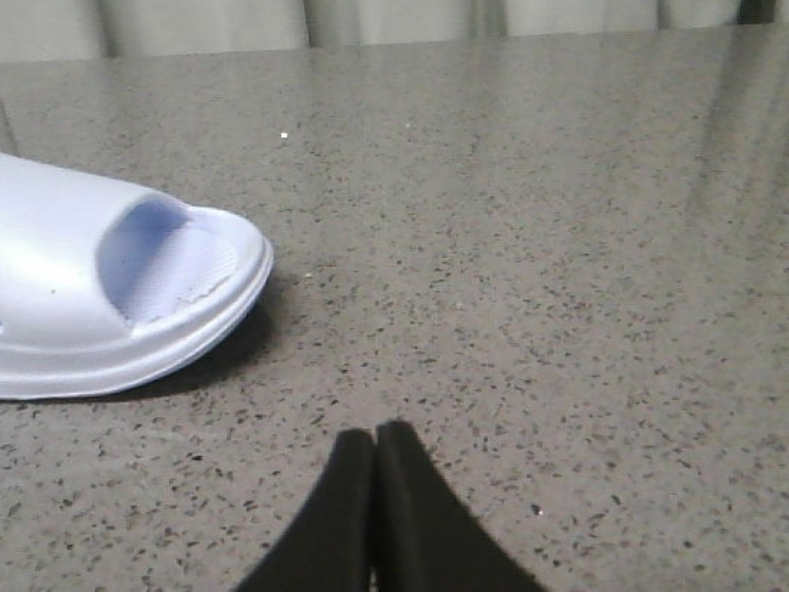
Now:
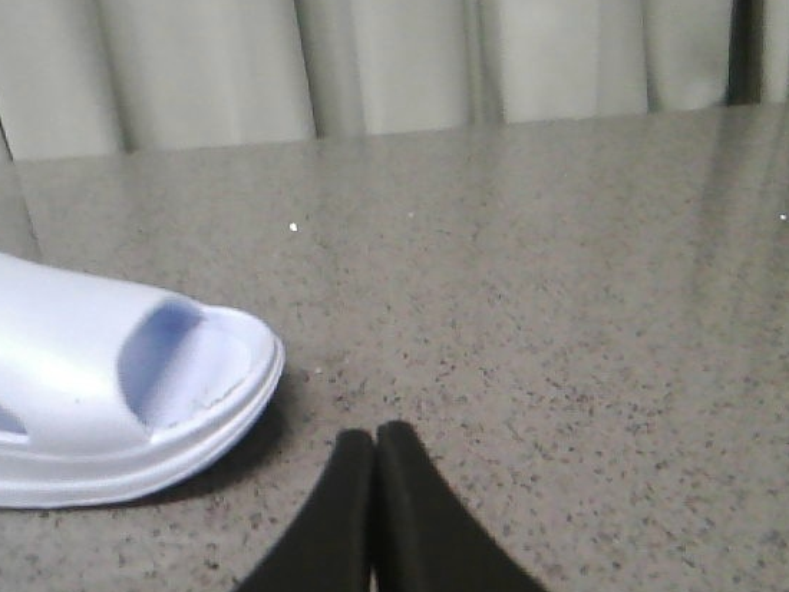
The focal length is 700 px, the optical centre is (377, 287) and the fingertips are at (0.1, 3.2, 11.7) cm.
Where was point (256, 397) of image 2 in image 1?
[242, 295]
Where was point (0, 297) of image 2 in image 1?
out of view
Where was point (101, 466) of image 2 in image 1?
[79, 359]
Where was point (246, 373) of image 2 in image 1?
[232, 270]
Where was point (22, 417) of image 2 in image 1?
out of view
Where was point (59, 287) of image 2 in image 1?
[34, 178]
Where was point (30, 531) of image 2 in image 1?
[7, 421]
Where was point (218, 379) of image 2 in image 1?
[203, 276]
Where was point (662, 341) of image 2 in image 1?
[664, 253]
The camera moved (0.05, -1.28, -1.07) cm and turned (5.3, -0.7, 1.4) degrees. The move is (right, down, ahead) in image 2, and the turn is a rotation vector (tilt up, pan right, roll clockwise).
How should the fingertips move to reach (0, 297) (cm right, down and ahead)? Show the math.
Same point in image 1: out of view, so can't triangulate
Depth by eye ≈ 24.2 cm
Right of the camera = (x − centre x) × depth ÷ focal length = (0 − 377) × 24.2 ÷ 700 = -13.0 cm
Down from the camera = (y − centre y) × depth ÷ focal length = (297 − 287) × 24.2 ÷ 700 = 0.3 cm
Offset = (right, down, depth) − fingertips = (-13.0, 0.3, 24.2) − (0.1, 3.2, 11.7) = (-13.1, -2.9, 12.5) cm
Between the fingers? no
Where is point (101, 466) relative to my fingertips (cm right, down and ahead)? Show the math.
Same point in image 1: (79, 359)
Lens distortion: small
Corrected for the turn = (79, 359) rotated by (-5.3, 0.7, -1.4) degrees = (88, 432)
Disparity in y = 432 − 466 = -34 px
Pixels from centre = 432 − 287 = 145 px
Depth = (focal length × move down − pixels from centre × move ahead) ÷ disparity = (700 × (-1.28) − 145 × (-1.07)) ÷ (-34) = (-896 − (-155.15)) ÷ (-34) = -740.85 ÷ (-34) = 21.8 cm
Right of the camera = (x − centre x) × depth ÷ focal length = (101 − 377) × 21.8 ÷ 700 = -8.6 cm
Down from the camera = (y − centre y) × depth ÷ focal length = (466 − 287) × 21.8 ÷ 700 = 5.6 cm
Offset = (right, down, depth) − fingertips = (-8.6, 5.6, 21.8) − (0.1, 3.2, 11.7) = (-8.7, 2.4, 10.1) cm
Between the fingers? no
